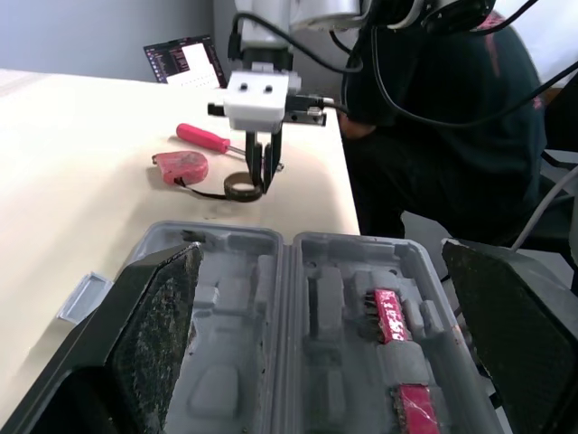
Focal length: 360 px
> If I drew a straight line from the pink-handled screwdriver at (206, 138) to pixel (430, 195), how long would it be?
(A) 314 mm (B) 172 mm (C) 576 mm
C
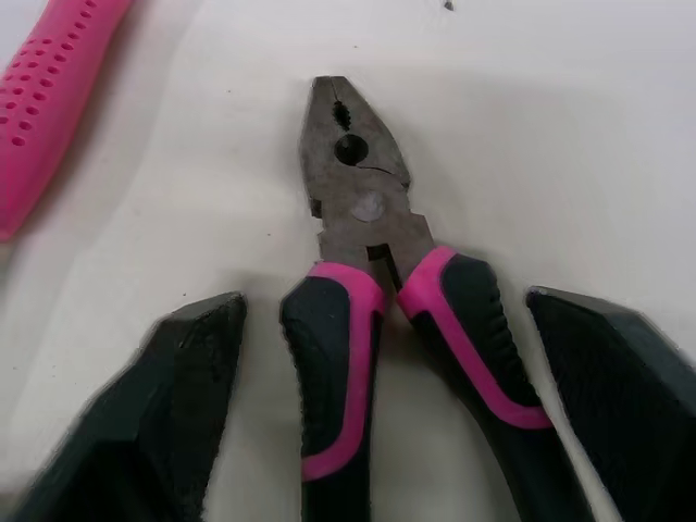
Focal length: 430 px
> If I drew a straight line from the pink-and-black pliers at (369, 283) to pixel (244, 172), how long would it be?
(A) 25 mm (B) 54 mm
B
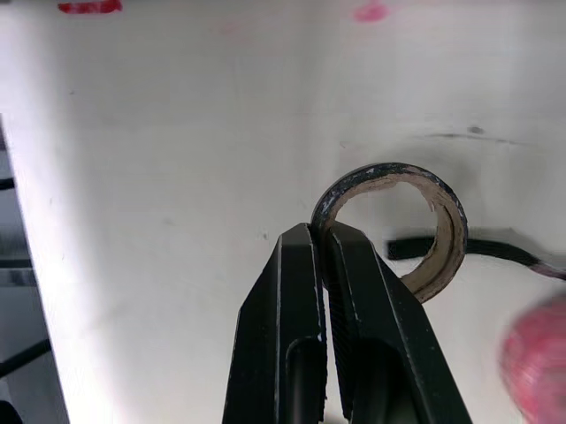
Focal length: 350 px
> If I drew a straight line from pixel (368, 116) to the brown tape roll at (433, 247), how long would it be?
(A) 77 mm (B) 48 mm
B
